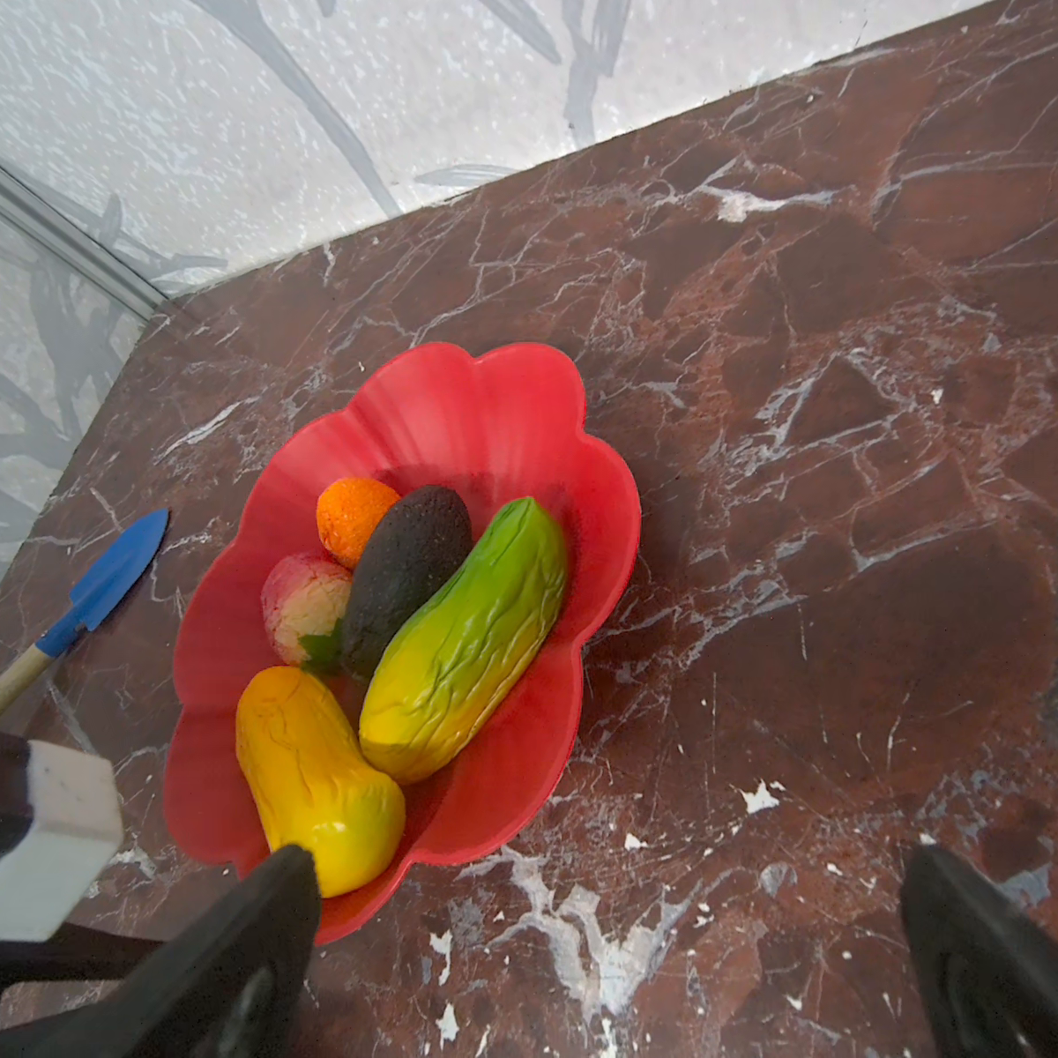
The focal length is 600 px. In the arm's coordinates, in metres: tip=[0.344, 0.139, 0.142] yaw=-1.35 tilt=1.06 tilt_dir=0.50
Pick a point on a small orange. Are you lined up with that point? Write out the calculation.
Small orange: at (357, 501)
Spot straight below the gripper: (769, 887)
Error right in the picture ≈ -0.176 m
Error up in the picture ≈ 0.165 m
Picture right, in the arm's axes = (cos(yaw), sin(yaw)) = (cos(-1.35), sin(-1.35)) = (0.219, -0.976)
Picture up, in the arm's axes = (-sin(yaw), cos(yaw)) = (0.976, 0.219)
Move = error right × picture right + error up × picture up = -0.176 × (0.219, -0.976) + 0.165 × (0.976, 0.219) = (0.122, 0.208) m
New position = tip + move = (0.344, 0.139) + (0.122, 0.208) = (0.466, 0.347) m
Distance to move = √(0.122² + 0.208²) = 0.241 m
Lined up (within 0.02 m)? 0.241 ≥ 0.02, so no
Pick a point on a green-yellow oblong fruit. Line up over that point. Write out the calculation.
Green-yellow oblong fruit: at (463, 648)
Spot straight below the gripper: (769, 887)
Error right in the picture ≈ -0.101 m
Error up in the picture ≈ 0.079 m
Picture right, in the arm's axes = (cos(yaw), sin(yaw)) = (cos(-1.35), sin(-1.35)) = (0.219, -0.976)
Picture up, in the arm's axes = (-sin(yaw), cos(yaw)) = (0.976, 0.219)
Move = error right × picture right + error up × picture up = -0.101 × (0.219, -0.976) + 0.079 × (0.976, 0.219) = (0.055, 0.116) m
New position = tip + move = (0.344, 0.139) + (0.055, 0.116) = (0.399, 0.255) m
Distance to move = √(0.055² + 0.116²) = 0.128 m
Already lined up (within 0.02 m)? 0.128 ≥ 0.02, so no
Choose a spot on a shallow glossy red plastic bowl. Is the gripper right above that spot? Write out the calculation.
Shallow glossy red plastic bowl: at (451, 420)
Spot straight below the gripper: (769, 887)
Error right in the picture ≈ -0.135 m
Error up in the picture ≈ 0.211 m
Picture right, in the arm's axes = (cos(yaw), sin(yaw)) = (cos(-1.35), sin(-1.35)) = (0.219, -0.976)
Picture up, in the arm's axes = (-sin(yaw), cos(yaw)) = (0.976, 0.219)
Move = error right × picture right + error up × picture up = -0.135 × (0.219, -0.976) + 0.211 × (0.976, 0.219) = (0.176, 0.178) m
New position = tip + move = (0.344, 0.139) + (0.176, 0.178) = (0.520, 0.317) m
Distance to move = √(0.176² + 0.178²) = 0.250 m
Lined up (within 0.02 m)? 0.250 ≥ 0.02, so no
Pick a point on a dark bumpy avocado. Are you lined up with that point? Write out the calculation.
Dark bumpy avocado: at (422, 538)
Spot straight below the gripper: (769, 887)
Error right in the picture ≈ -0.128 m
Error up in the picture ≈ 0.132 m
Picture right, in the arm's axes = (cos(yaw), sin(yaw)) = (cos(-1.35), sin(-1.35)) = (0.219, -0.976)
Picture up, in the arm's axes = (-sin(yaw), cos(yaw)) = (0.976, 0.219)
Move = error right × picture right + error up × picture up = -0.128 × (0.219, -0.976) + 0.132 × (0.976, 0.219) = (0.101, 0.154) m
New position = tip + move = (0.344, 0.139) + (0.101, 0.154) = (0.445, 0.293) m
Distance to move = √(0.101² + 0.154²) = 0.184 m
Lined up (within 0.02 m)? 0.184 ≥ 0.02, so no
